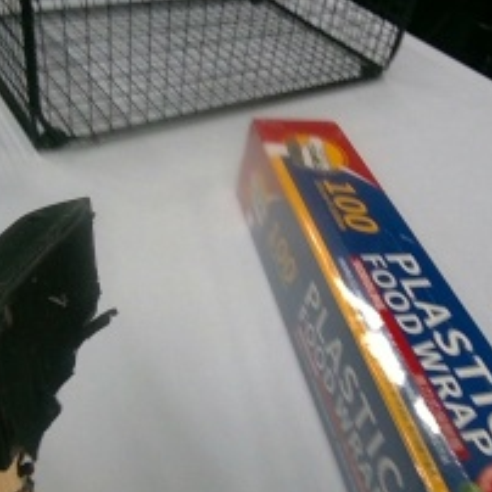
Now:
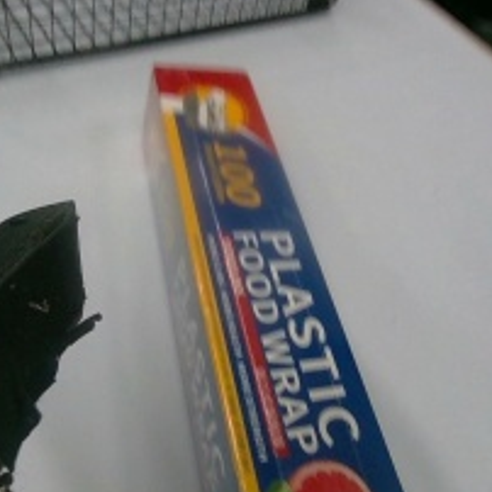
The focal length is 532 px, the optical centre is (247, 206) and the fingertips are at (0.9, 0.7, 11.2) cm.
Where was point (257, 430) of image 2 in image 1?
[432, 433]
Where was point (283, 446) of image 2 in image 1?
[462, 448]
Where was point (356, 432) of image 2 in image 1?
out of view
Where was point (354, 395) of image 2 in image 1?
out of view
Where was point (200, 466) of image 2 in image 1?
[355, 490]
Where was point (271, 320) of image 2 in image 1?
[417, 331]
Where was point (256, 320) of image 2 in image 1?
[403, 331]
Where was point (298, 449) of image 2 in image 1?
[477, 451]
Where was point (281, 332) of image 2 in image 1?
[429, 342]
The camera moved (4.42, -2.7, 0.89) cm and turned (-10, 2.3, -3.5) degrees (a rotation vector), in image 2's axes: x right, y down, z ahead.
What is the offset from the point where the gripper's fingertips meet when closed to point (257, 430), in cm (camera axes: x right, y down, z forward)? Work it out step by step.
In image 1: (432, 433)
Lens distortion: small
Without the rotation = (432, 433) rotated by (10, -2.3, 3.5) degrees = (388, 337)
Parallax in x = 388 − 257 = 131 px
Pixels from centre = 388 − 247 = 141 px
Depth = (focal length × move right − pixels from centre × move ahead) ÷ parallax = (532 × 4.42 − 141 × 0.89) ÷ 131 = (2351.44 − 125.49) ÷ 131 = 2225.95 ÷ 131 = 17.0 cm
Right of the camera = (x − centre x) × depth ÷ focal length = (257 − 247) × 17.0 ÷ 532 = 0.3 cm
Down from the camera = (y − centre y) × depth ÷ focal length = (430 − 206) × 17.0 ÷ 532 = 7.2 cm
From the fingertips = (right, down, depth) − fingertips = (0.3, 7.2, 17.0) − (0.9, 0.7, 11.2) = (-0.6, 6.5, 5.8) cm
Between the fingers? no
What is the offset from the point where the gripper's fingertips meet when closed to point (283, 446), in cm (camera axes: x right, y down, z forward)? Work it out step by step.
In image 1: (462, 448)
Lens distortion: small
Without the rotation = (462, 448) rotated by (10, -2.3, 3.5) degrees = (414, 351)
Parallax in x = 414 − 283 = 131 px
Pixels from centre = 414 − 247 = 167 px
Depth = (focal length × move right − pixels from centre × move ahead) ÷ parallax = (532 × 4.42 − 167 × 0.89) ÷ 131 = (2351.44 − 148.63) ÷ 131 = 2202.81 ÷ 131 = 16.8 cm
Right of the camera = (x − centre x) × depth ÷ focal length = (283 − 247) × 16.8 ÷ 532 = 1.1 cm
Down from the camera = (y − centre y) × depth ÷ focal length = (446 − 206) × 16.8 ÷ 532 = 7.6 cm
From the fingertips = (right, down, depth) − fingertips = (1.1, 7.6, 16.8) − (0.9, 0.7, 11.2) = (0.2, 6.9, 5.6) cm
Between the fingers? no
